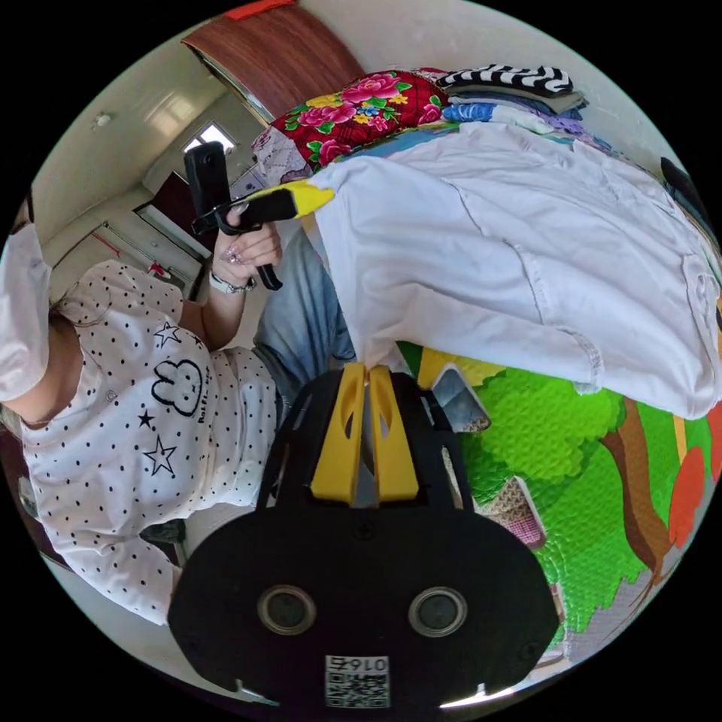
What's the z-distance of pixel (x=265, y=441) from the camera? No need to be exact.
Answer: 404 mm
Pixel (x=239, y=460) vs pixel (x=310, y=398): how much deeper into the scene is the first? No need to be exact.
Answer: 261 mm
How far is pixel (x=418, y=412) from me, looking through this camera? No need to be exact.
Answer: 86 mm
